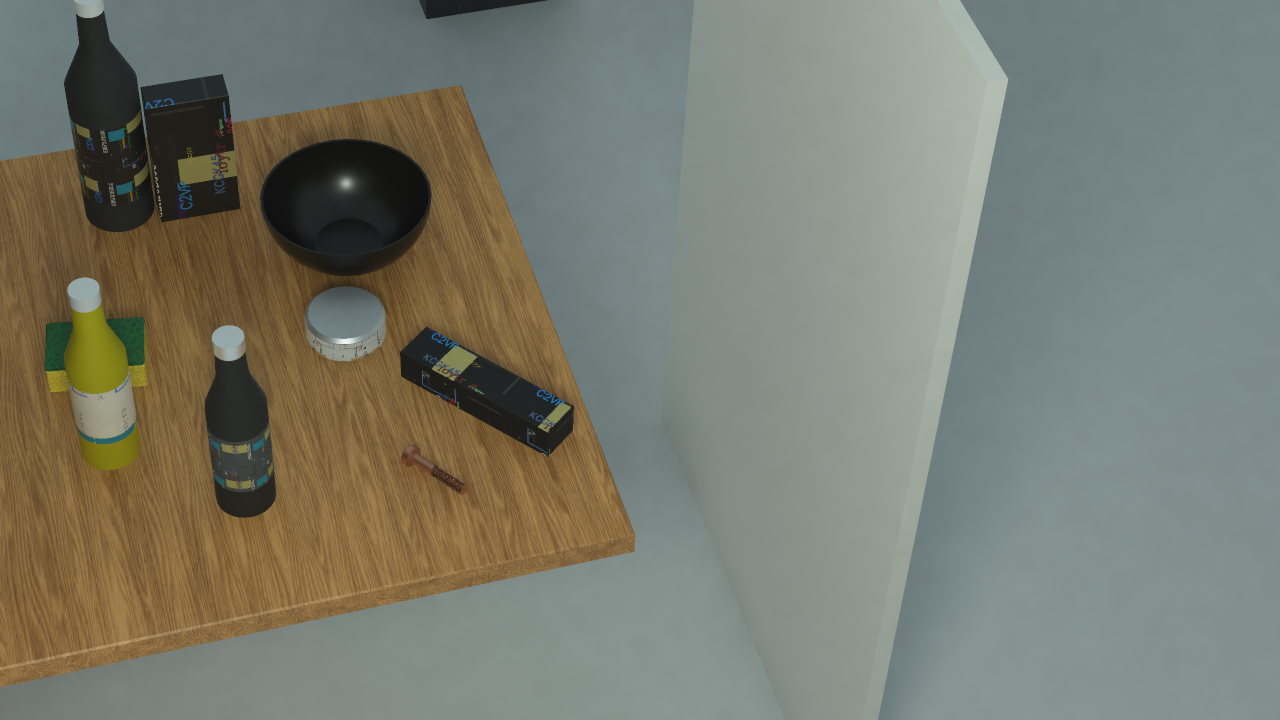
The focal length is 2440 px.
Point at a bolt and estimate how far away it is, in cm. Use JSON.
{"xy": [431, 469], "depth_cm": 246.5}
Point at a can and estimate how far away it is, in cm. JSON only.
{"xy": [345, 324], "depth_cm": 257.0}
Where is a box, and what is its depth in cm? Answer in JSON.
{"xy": [487, 391], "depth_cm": 250.8}
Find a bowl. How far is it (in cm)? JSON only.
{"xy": [346, 206], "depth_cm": 273.0}
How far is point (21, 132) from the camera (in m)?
3.827
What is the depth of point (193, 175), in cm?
267.5
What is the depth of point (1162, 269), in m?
3.733
